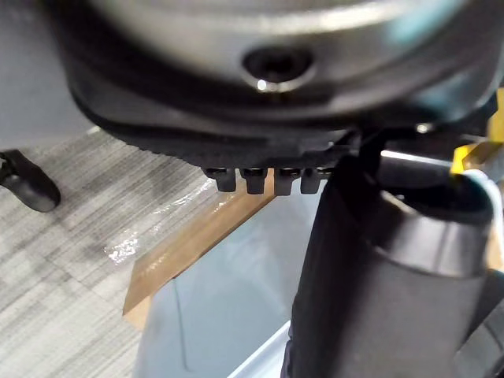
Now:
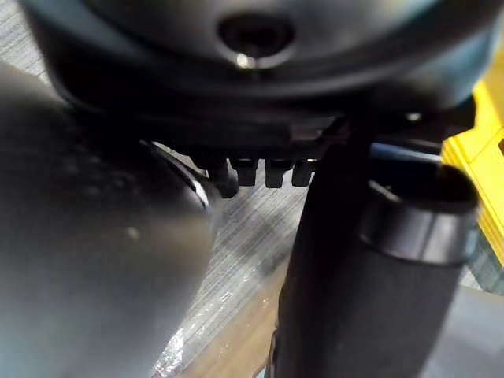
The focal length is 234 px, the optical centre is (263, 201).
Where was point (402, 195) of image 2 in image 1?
on the gripper
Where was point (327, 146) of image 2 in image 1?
on the gripper
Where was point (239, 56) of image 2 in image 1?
moved
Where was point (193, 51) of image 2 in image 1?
moved
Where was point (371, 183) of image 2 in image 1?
on the gripper
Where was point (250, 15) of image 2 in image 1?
moved
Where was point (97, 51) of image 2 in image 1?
moved
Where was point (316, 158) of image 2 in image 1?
on the gripper
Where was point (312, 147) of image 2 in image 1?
on the gripper
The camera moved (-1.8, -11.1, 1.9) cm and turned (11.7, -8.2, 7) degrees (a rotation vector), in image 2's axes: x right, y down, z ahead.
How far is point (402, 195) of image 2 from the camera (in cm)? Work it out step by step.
Same point in image 1: it moves with the camera, so can't triangulate
Depth ≈ 4.6 cm
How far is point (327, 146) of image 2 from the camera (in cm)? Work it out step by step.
Same point in image 1: it moves with the camera, so can't triangulate
Depth ≈ 6.8 cm
